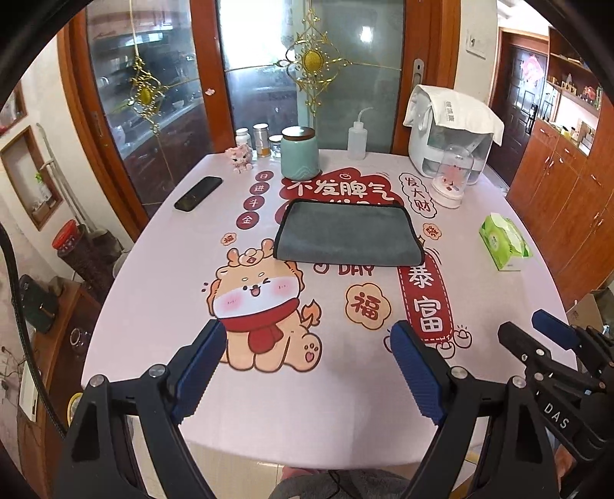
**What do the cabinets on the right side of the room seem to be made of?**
They seem to be made of wood.

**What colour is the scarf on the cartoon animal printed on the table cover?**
Red

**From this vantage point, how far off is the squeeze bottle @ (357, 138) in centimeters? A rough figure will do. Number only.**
67

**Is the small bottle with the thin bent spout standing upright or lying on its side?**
It is standing upright.

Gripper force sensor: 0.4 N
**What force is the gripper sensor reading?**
The gripper force sensor reads 0.4 N.

